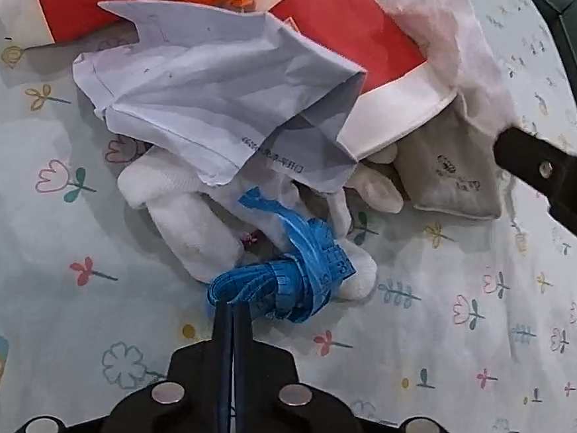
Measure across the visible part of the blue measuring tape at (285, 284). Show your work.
Physical size: about 3.7 cm
Opposite edges: (267, 317), (304, 218)
Size in pixels = sqrt((304 - 267)^2 + (317 - 218)^2) = 106 px
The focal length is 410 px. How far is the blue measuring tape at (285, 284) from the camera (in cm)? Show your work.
Distance from the camera = focal length * physical size / size in pixels = 410 * 3.7 / 106 = 14.3 cm
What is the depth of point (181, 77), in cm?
12.4
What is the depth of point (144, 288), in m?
0.142
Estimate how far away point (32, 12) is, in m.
0.142
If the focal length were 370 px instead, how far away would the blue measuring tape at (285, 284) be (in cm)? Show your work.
Distance from the camera = focal length * physical size / size in pixels = 370 * 3.7 / 106 = 12.9 cm
